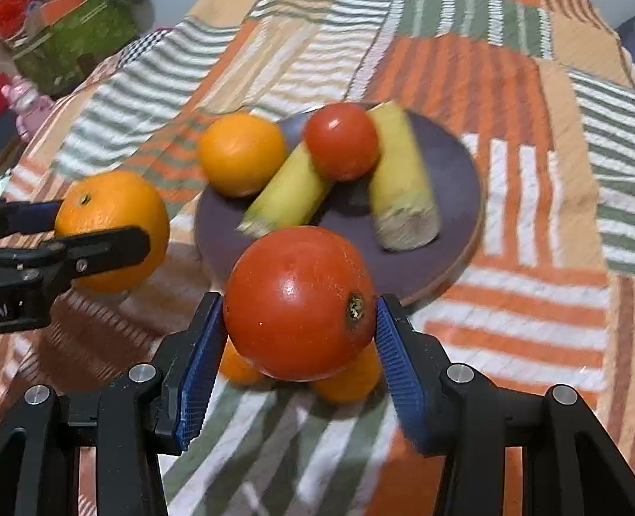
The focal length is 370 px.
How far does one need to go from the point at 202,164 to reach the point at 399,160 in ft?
0.439

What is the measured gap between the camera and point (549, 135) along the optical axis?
0.791ft

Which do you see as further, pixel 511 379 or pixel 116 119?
pixel 116 119

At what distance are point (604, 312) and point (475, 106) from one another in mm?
193

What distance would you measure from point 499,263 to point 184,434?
7.47 inches

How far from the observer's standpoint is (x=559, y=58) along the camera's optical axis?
31.7 centimetres

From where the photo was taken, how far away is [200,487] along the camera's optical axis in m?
0.142

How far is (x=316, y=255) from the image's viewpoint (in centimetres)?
10.4

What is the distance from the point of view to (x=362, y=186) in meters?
0.247

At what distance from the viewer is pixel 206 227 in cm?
24.1

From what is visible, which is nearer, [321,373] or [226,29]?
[321,373]

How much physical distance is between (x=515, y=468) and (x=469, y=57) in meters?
0.356

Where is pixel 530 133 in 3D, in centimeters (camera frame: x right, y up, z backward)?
(17.2, 9.3, -24.6)

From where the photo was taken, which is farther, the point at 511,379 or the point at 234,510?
the point at 511,379

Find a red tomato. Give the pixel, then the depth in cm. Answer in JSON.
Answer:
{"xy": [301, 303], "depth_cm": 9.8}

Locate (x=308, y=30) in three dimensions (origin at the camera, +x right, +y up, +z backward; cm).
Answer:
(-0.8, 28.0, -39.4)

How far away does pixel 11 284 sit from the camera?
8.7cm

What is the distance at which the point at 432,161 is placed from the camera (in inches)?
9.28
